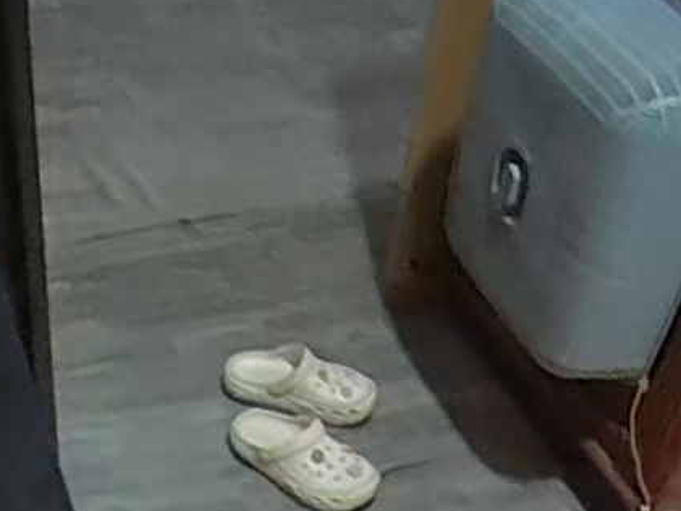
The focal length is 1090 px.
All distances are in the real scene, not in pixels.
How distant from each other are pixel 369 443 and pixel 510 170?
58.8 centimetres

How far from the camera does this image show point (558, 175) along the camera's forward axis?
1.387m

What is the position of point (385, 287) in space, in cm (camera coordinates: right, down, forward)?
(9.3, 6.4, 222.5)

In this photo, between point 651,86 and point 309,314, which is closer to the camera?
point 651,86

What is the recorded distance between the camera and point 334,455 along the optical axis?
1.684 meters

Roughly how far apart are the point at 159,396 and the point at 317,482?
0.343m

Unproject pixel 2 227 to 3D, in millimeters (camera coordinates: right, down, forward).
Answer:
(-289, -24, 941)

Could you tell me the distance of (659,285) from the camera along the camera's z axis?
56.08 inches

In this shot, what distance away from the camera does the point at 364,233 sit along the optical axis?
218.9cm

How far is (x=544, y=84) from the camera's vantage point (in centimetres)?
135.7

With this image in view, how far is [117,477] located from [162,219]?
73.4 cm

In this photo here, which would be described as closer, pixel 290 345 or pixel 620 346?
pixel 620 346

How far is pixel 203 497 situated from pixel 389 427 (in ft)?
1.155

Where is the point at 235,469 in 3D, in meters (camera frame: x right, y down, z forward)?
(-0.163, 0.333, 1.697)

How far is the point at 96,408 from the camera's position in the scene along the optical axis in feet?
6.003

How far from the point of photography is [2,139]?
913 millimetres

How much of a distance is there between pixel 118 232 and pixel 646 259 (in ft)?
3.945

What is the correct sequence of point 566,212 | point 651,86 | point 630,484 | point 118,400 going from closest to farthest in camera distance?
point 651,86 < point 566,212 < point 630,484 < point 118,400

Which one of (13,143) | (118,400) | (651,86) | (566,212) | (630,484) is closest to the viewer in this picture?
(13,143)

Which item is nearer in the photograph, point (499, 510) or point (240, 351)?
point (499, 510)

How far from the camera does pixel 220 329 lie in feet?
6.392

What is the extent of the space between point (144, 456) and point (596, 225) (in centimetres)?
80.0

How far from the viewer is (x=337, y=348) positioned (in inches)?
76.69
